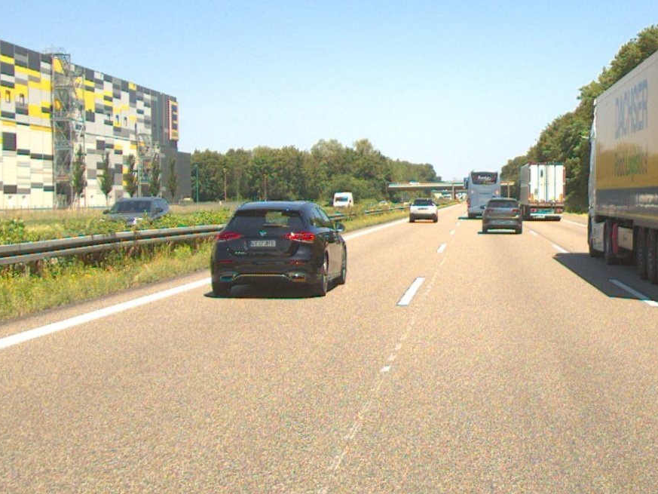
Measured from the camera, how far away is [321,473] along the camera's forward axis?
23.4 feet

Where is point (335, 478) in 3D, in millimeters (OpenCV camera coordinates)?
(45, 1214, 6812)

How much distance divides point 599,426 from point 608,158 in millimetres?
20926

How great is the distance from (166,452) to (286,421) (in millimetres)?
1185

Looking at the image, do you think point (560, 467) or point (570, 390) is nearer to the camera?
point (560, 467)

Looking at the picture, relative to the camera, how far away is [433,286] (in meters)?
21.4

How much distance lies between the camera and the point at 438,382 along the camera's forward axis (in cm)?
1032

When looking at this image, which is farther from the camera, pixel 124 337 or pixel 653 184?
pixel 653 184

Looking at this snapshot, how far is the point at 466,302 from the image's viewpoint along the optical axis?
18.0 metres

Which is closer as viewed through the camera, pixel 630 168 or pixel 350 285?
pixel 350 285

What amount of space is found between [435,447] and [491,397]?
190 cm

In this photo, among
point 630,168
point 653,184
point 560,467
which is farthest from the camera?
point 630,168

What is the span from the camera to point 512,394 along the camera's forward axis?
9.59 meters

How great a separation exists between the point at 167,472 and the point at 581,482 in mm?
2337

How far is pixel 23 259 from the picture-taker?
20987 mm

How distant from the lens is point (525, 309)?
16.8 m

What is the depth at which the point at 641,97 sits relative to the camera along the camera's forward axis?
22.9 m

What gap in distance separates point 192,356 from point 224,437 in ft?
13.7

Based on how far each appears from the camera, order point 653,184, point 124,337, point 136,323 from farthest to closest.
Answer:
1. point 653,184
2. point 136,323
3. point 124,337

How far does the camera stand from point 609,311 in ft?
53.6

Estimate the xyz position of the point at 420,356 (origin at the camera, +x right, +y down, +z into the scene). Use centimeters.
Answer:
(91, 102, 1201)

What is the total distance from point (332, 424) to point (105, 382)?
2.87m

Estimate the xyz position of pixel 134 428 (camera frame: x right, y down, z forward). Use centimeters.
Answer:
(-128, 115, 842)
